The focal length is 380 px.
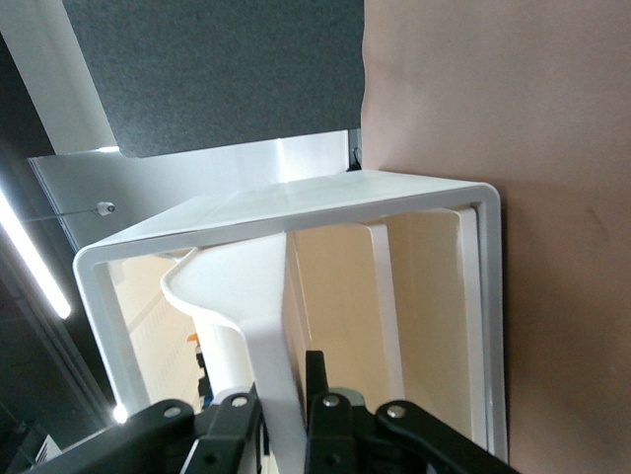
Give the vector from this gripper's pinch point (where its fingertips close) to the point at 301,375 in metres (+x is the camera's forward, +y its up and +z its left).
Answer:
(-0.030, 0.015, -0.004)

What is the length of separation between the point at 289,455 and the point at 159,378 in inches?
9.51

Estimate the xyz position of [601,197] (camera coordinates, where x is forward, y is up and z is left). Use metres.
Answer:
(0.187, 0.022, -0.140)

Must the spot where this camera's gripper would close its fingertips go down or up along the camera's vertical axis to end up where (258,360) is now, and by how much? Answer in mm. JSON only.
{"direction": "up", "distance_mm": 24}

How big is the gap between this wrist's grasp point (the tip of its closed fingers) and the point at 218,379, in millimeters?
73

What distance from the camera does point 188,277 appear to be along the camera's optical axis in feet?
0.588

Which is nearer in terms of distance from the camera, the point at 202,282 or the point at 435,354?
the point at 202,282

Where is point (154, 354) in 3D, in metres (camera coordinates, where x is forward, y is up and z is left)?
(0.325, -0.096, 0.140)

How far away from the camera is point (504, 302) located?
0.965 feet

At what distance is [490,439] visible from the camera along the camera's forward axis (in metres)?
0.320

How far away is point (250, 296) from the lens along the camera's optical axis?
0.468 ft

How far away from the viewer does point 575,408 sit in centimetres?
22.9

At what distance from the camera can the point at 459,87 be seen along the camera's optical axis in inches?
12.28

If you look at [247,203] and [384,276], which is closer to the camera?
[384,276]

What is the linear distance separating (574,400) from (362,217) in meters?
0.171

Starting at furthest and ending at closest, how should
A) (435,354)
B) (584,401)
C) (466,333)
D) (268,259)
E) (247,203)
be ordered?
(435,354) > (247,203) > (466,333) > (584,401) > (268,259)

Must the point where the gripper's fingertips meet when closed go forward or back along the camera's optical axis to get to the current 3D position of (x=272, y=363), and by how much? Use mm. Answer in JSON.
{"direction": "back", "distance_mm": 43}

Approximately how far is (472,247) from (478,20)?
0.533 feet

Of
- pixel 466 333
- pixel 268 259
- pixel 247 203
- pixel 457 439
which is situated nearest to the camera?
pixel 457 439

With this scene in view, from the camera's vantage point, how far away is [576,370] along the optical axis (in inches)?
8.77

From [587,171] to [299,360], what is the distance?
174 millimetres

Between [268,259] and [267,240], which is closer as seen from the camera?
[268,259]

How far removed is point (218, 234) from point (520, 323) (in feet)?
0.731

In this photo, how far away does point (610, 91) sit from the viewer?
173 mm

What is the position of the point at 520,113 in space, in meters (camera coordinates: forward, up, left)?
(0.240, 0.081, -0.128)

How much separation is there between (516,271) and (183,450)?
245 mm

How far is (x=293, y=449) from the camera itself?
122 mm
